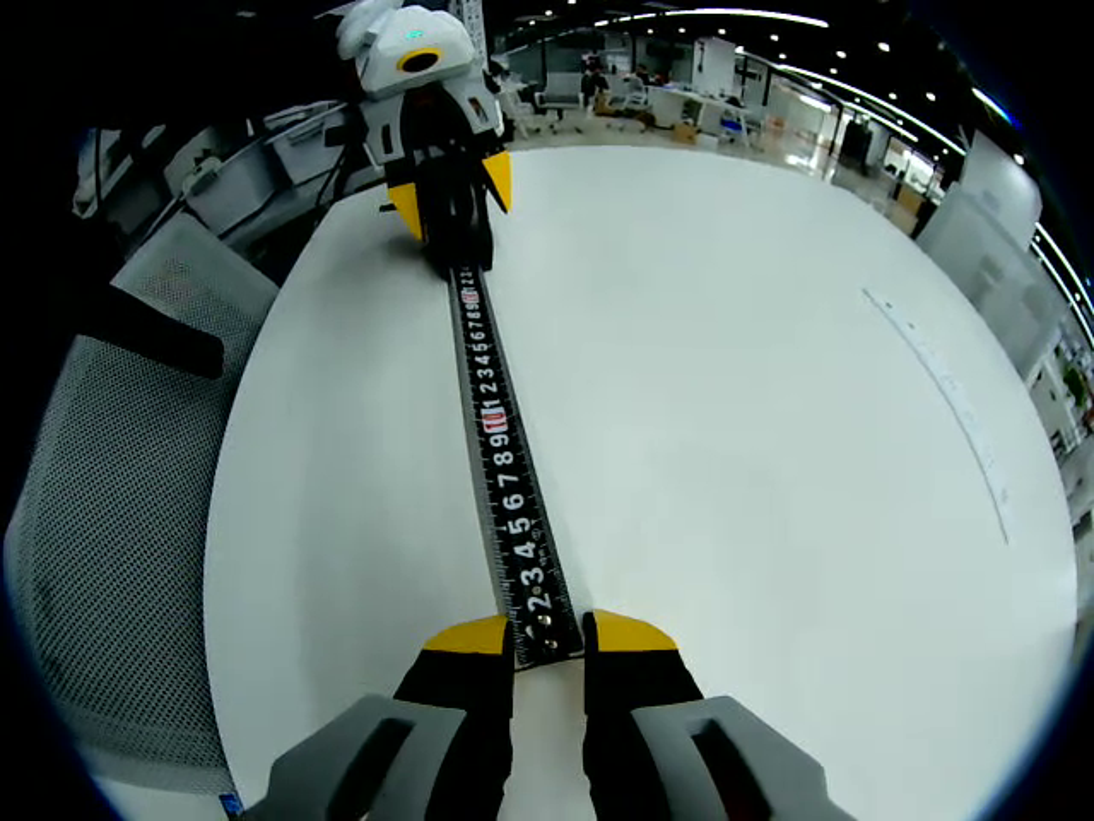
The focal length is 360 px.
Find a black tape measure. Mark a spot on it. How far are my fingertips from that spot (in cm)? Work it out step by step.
Where the fingertips would meet: pixel (563, 602), depth ≈ 12.5 cm
Black tape measure: pixel (525, 568), depth ≈ 12.7 cm
Ahead = object depth − fingertip depth = 12.7 − 12.5 = 0.2 cm
Right of the fingertips ≈ -1.4 cm
Down from the fingertips ≈ -1.4 cm
Total distance = √(ahead² + right² + down²) = √(0.2² + (-1.4)² + (-1.4)²) = 2.0 cm
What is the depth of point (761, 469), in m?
0.154
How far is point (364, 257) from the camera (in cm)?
27.3
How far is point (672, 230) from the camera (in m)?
0.268
